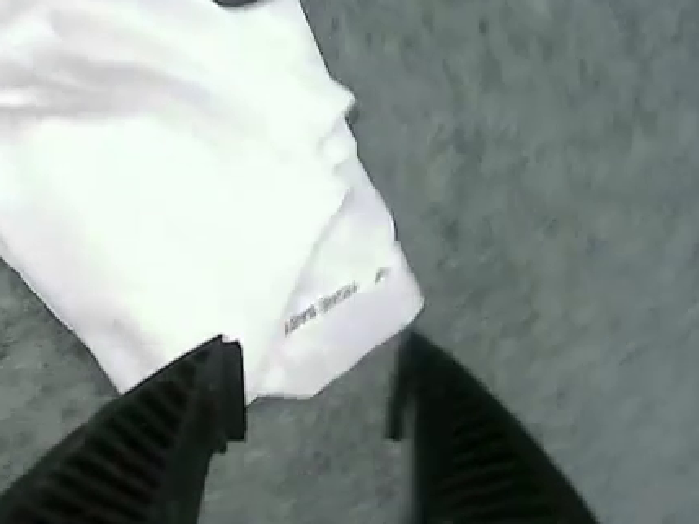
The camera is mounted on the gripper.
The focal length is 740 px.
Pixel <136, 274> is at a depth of 0.223 m.
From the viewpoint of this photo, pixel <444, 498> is 0.093 m away.
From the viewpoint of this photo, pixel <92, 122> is 0.208 m away.
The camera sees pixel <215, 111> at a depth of 0.222 m.
